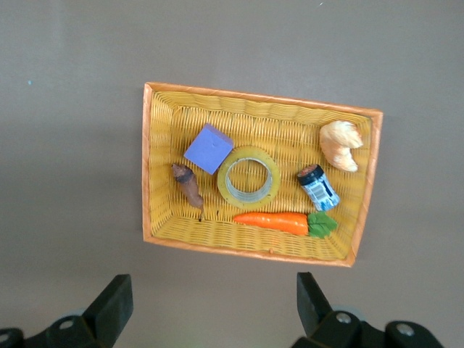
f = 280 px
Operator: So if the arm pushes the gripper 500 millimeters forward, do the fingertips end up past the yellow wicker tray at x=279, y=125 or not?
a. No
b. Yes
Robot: b
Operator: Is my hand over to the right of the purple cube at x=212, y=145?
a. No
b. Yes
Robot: b
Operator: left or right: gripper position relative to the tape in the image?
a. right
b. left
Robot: b
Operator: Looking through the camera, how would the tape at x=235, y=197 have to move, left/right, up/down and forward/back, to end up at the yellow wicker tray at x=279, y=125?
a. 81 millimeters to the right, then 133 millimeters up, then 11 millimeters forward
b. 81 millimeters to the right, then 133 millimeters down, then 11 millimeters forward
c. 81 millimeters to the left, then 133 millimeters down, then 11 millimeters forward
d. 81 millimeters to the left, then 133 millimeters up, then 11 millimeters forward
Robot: a
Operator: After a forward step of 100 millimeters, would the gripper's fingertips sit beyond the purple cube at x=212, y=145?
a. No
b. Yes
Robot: a
